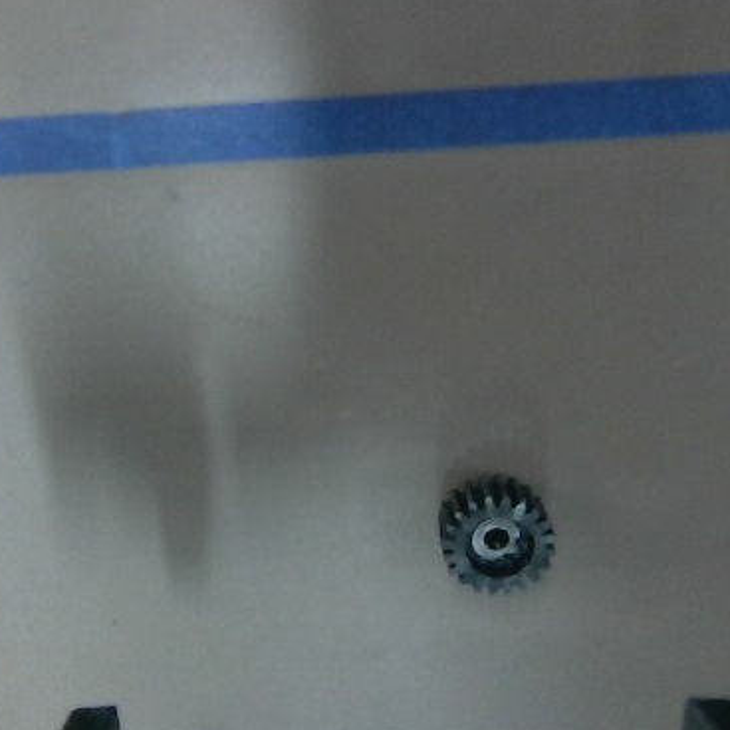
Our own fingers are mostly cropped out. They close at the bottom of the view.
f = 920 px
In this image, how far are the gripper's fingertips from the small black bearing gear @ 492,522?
4.2 cm
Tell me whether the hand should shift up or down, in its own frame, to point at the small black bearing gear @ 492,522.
up
